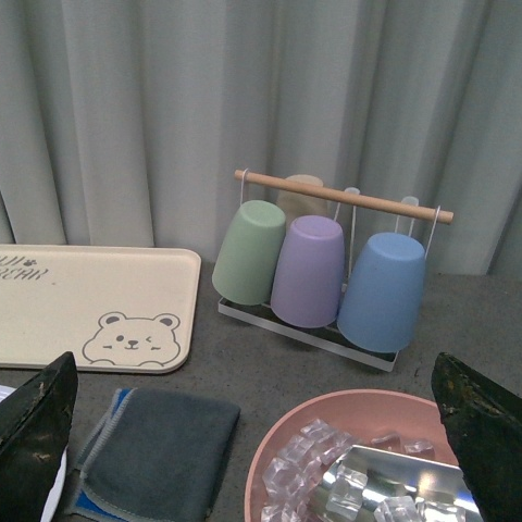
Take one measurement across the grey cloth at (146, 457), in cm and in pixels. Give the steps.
Real size ≈ 12.5 cm
Edge pixels: (86, 445), (221, 473)
Size in the image = √((221 − 86)² + (473 − 445)²) = 138 px
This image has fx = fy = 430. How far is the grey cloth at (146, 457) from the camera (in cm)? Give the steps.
Depth = focal length × real size / size in the image = 430 × 12.5 / 138 = 38.9 cm
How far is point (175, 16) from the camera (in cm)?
52.6
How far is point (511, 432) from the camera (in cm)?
7.6
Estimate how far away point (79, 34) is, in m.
0.517
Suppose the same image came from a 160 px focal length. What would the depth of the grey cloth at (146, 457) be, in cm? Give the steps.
Depth = focal length × real size / size in the image = 160 × 12.5 / 138 = 14.5 cm
